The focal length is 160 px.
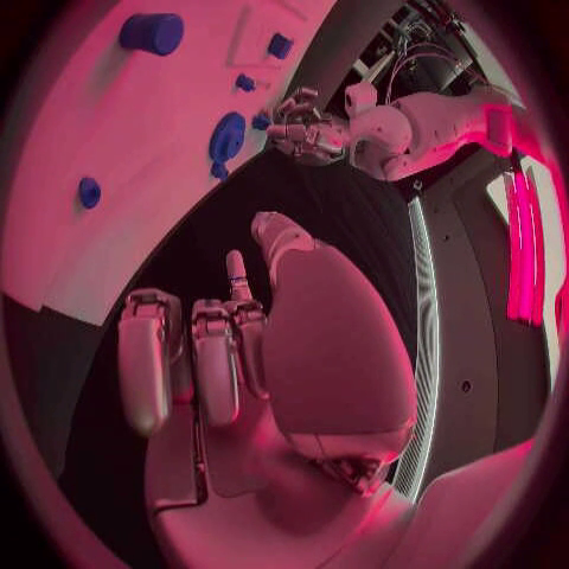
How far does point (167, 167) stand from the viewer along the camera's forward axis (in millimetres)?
129

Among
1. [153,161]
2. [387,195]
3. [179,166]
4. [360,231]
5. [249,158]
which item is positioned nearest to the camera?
[153,161]

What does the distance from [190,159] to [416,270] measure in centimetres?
213.5

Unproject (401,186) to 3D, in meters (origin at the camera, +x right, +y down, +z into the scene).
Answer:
(1.877, -1.207, 1.913)

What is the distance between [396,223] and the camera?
58.31 inches

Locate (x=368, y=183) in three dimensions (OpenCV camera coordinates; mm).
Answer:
(908, -833, 1402)

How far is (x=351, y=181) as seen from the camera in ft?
4.040

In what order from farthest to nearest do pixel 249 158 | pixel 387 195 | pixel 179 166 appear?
pixel 387 195 → pixel 249 158 → pixel 179 166

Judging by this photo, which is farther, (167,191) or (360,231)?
(360,231)

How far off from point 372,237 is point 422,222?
1387 millimetres

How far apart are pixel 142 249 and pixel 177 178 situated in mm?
86

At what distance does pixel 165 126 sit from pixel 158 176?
0.147 ft

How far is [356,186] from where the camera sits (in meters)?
1.247

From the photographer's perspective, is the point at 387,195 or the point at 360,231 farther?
the point at 387,195

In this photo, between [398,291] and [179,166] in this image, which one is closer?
[179,166]

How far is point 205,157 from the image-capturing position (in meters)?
0.174

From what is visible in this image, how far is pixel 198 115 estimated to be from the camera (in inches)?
4.61

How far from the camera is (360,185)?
51.28 inches

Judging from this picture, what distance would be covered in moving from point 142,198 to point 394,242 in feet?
5.721

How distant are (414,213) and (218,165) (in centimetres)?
269.2

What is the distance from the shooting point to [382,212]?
4.454 feet

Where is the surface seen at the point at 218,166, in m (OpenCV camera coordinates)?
(-0.088, -0.135, 0.199)

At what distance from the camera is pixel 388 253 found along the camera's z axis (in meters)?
1.202
